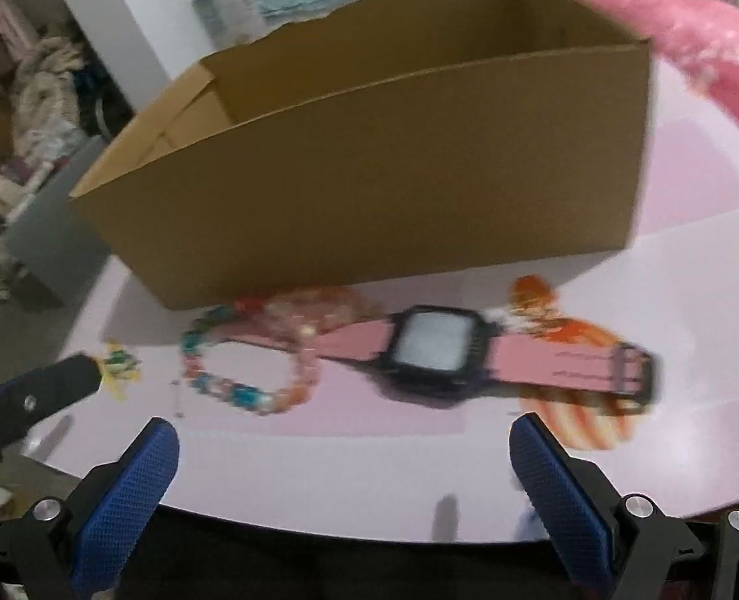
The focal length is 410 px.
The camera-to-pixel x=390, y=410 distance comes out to 17 cm.
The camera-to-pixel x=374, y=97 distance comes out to 13 cm.
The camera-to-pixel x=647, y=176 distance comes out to 20 cm.
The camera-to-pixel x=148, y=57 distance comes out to 133 cm.
